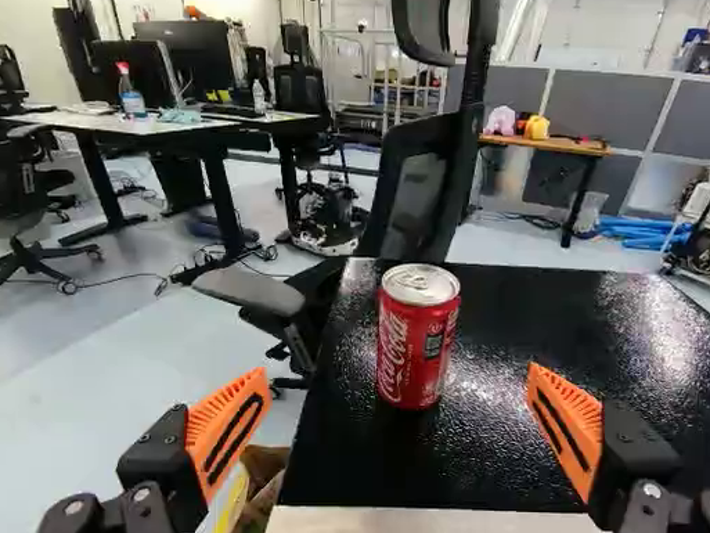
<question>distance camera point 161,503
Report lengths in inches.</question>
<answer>4.0</answer>
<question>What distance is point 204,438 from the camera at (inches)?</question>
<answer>5.0</answer>
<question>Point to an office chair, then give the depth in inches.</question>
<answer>418,193, 24.9 inches</answer>
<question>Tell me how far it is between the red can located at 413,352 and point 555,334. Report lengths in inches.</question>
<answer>8.6</answer>
